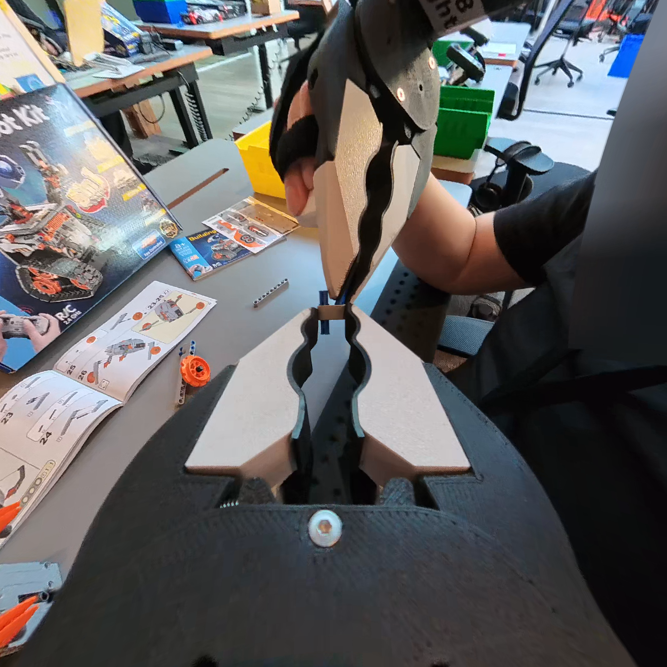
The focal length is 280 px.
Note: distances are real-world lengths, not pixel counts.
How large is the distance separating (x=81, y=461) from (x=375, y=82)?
1.398 feet

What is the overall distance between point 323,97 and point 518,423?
0.263 m

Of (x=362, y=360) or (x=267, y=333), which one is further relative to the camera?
(x=267, y=333)

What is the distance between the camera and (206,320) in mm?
416

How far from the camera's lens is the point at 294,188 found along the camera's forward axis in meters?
0.158

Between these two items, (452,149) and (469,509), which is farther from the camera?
(452,149)

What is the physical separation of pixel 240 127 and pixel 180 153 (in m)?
2.184

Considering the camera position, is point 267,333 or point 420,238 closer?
point 420,238

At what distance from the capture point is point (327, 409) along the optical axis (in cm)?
31.3

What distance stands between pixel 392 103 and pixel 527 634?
200 mm

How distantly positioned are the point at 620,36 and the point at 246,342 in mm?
6903

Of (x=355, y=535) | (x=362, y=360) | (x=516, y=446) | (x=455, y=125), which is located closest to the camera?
(x=355, y=535)

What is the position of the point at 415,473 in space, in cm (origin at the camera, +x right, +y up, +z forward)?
(1.8, -3.2, 6.3)

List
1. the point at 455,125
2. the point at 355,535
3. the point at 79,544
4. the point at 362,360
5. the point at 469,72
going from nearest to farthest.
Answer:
1. the point at 355,535
2. the point at 362,360
3. the point at 79,544
4. the point at 455,125
5. the point at 469,72

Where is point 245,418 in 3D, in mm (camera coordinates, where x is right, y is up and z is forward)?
(-24, -23, 75)

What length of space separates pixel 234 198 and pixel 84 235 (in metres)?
0.314

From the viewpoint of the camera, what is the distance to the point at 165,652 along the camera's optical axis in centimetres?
3.8

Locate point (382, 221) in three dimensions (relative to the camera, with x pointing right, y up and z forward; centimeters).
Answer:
(2.6, 6.1, 15.1)

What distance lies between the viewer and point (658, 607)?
0.138 meters

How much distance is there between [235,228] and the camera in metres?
0.555

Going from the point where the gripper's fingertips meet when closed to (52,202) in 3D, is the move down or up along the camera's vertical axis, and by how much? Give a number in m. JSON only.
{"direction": "up", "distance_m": 0.157}

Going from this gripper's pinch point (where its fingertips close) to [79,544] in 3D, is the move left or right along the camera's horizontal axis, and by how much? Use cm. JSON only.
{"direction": "left", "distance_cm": 23.4}

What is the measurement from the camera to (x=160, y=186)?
663mm

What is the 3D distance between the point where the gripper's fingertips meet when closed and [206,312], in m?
0.332

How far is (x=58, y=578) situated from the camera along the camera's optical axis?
241 millimetres

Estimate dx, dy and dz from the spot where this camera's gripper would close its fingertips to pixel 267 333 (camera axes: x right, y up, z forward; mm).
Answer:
(-94, -15, 249)

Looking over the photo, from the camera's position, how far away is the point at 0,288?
0.330 m
